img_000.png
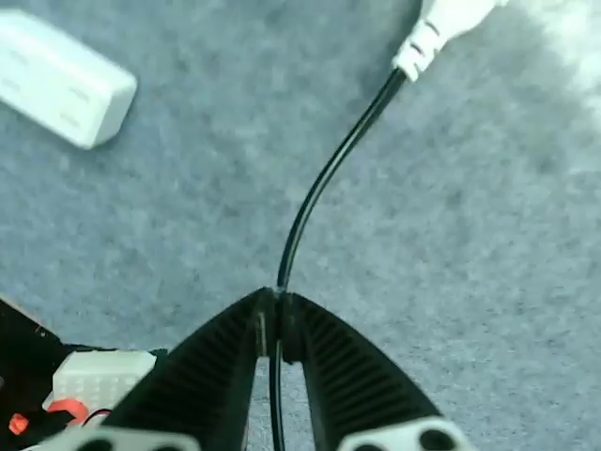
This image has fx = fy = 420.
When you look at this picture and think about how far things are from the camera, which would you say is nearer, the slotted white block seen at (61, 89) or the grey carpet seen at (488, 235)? the slotted white block
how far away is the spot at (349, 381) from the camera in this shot 9.4 centimeters
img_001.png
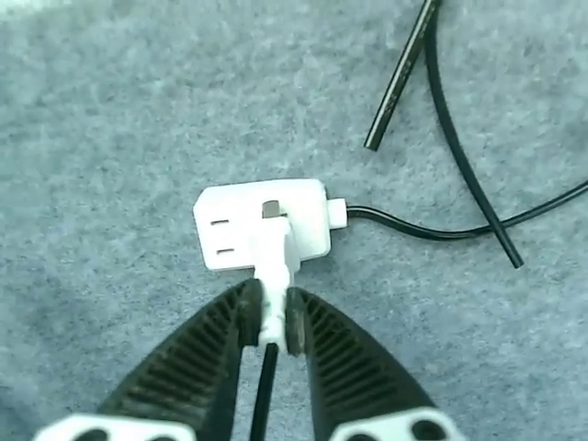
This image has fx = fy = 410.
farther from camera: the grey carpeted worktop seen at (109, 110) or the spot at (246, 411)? the spot at (246, 411)
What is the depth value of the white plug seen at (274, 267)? 13.6 centimeters
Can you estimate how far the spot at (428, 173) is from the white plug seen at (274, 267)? 7.2 centimeters
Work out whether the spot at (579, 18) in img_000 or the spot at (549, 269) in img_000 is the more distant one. the spot at (549, 269) in img_000
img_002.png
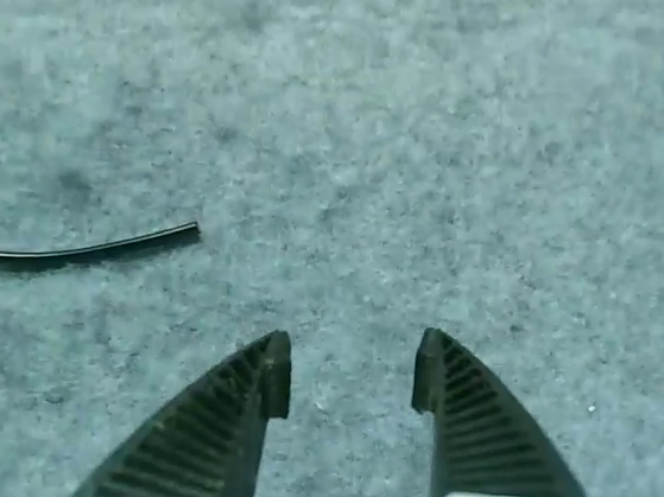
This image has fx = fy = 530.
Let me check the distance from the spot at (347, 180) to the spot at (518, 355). 7.5 centimeters
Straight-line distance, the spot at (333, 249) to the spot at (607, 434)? 10.1 centimeters
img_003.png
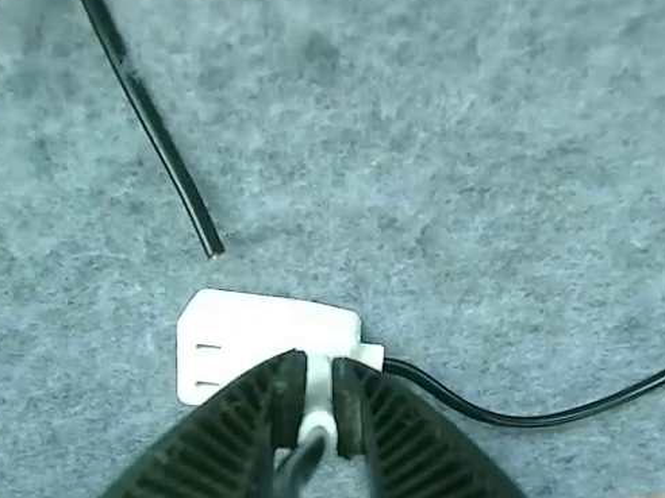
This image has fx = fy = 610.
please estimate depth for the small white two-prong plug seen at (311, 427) 11.7 centimeters
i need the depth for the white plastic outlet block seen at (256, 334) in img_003 16.6 centimeters
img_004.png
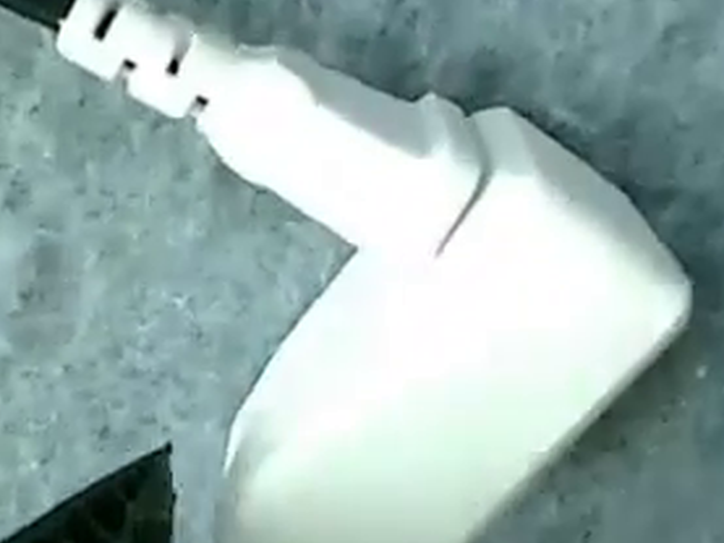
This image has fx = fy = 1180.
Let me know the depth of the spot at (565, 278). 10.7 centimeters
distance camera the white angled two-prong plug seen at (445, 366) 11.0 centimeters
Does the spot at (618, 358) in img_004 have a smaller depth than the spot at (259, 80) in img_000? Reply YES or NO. YES
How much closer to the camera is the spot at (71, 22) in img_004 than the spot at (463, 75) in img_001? 3.3 centimeters
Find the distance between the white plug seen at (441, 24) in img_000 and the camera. 13.4 centimeters
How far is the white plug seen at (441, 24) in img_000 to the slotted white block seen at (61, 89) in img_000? 12.5 centimeters
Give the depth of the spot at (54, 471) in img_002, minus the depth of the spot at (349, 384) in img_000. 6.6 centimeters
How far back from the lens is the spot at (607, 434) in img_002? 16.4 centimeters
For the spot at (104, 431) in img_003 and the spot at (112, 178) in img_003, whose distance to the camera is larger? the spot at (104, 431) in img_003
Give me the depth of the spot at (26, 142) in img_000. 17.4 centimeters
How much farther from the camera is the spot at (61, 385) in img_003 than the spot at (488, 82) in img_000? 4.9 centimeters
